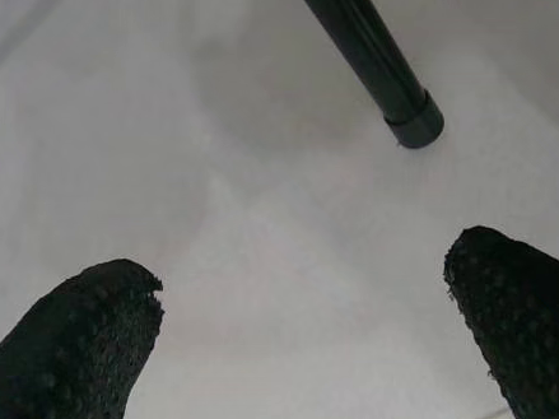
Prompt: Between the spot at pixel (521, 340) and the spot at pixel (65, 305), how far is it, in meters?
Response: Roughly 0.068 metres in a straight line.

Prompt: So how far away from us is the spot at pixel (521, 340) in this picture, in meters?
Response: Roughly 0.077 metres from the viewpoint.

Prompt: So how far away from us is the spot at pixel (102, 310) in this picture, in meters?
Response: About 0.078 metres.

